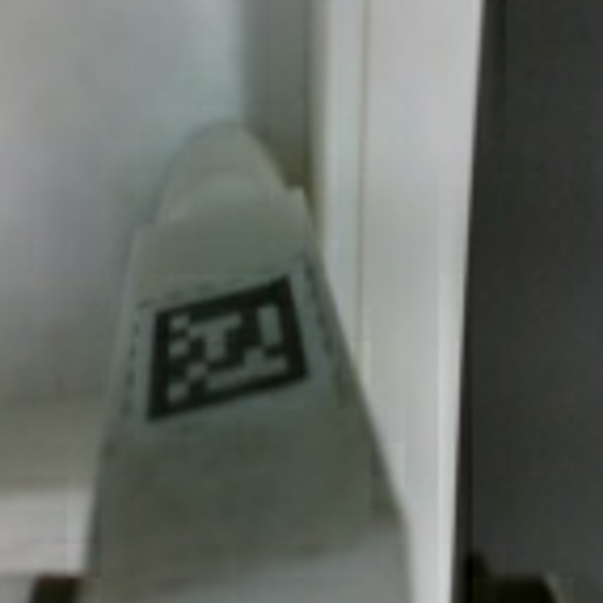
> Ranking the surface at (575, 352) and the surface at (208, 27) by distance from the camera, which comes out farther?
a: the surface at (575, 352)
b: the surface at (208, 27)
a
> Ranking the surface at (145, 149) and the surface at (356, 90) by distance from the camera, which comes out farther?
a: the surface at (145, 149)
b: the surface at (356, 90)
a
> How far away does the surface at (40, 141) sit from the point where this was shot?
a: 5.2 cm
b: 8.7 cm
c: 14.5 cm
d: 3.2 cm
c
